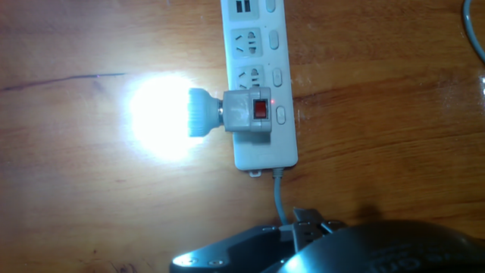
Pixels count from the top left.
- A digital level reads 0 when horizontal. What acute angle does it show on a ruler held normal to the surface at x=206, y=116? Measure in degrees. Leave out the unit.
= 59
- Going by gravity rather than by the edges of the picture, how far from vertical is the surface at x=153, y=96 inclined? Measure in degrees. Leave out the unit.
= 90
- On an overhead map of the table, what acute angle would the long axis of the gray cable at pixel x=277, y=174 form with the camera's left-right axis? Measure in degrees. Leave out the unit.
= 83
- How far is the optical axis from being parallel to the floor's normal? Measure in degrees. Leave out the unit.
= 4
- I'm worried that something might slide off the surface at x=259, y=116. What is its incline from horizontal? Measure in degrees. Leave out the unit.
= 4
